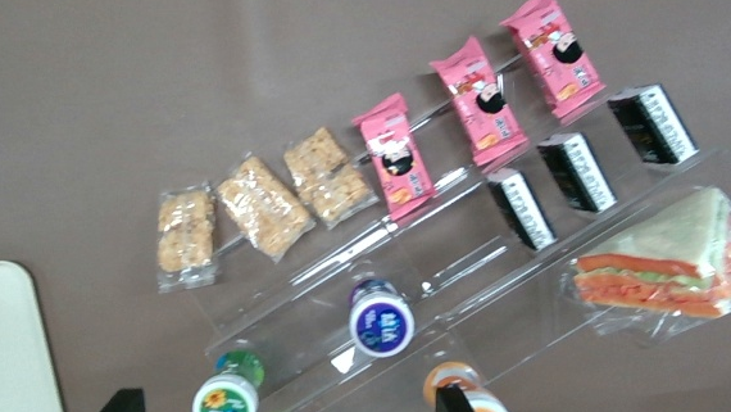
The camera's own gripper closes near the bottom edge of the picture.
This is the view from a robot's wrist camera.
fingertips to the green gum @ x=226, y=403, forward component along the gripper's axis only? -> 26.6 centimetres.
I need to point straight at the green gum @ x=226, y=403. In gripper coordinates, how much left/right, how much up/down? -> 8.0 centimetres to the left, 14.2 centimetres down.
